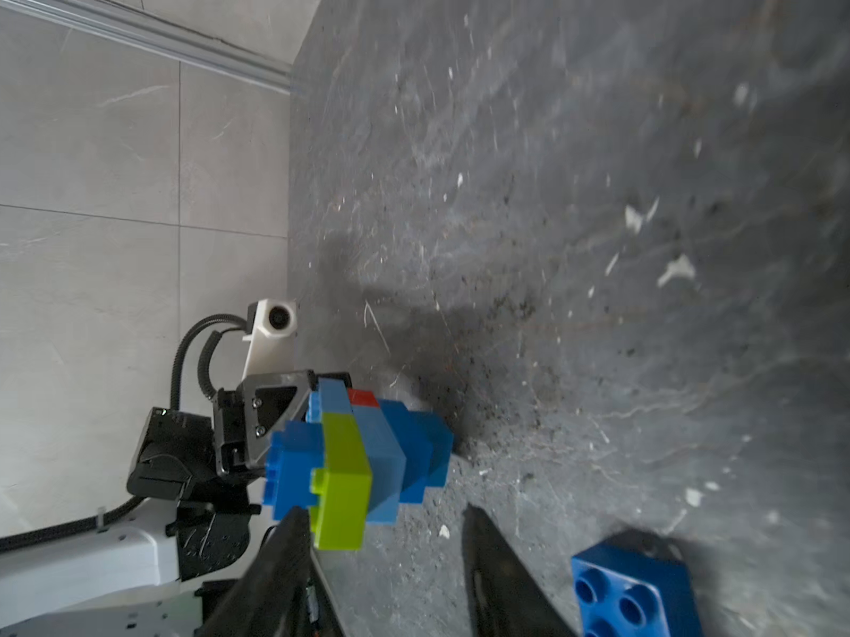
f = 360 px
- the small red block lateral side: Left
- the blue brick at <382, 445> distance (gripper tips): 0.069 metres
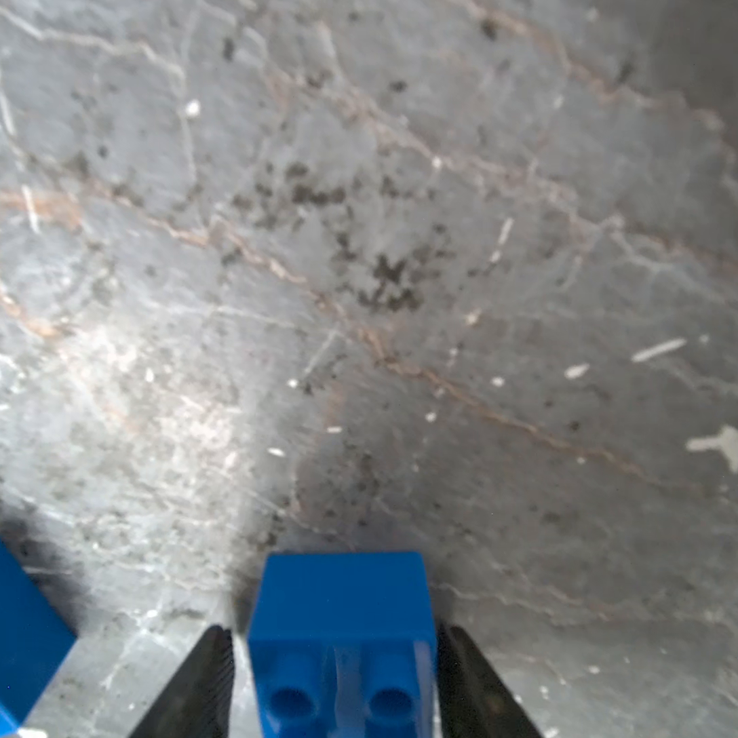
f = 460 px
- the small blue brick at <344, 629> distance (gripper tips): 0.021 metres
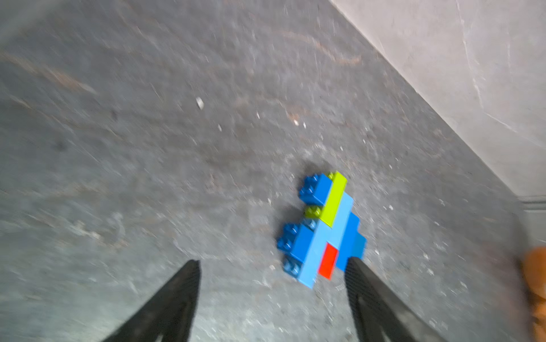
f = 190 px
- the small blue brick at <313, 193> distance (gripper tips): 0.137 metres
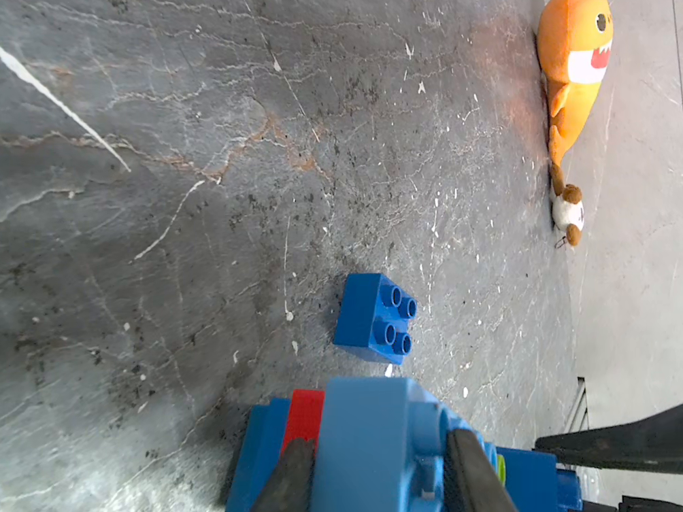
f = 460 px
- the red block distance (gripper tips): 0.035 metres
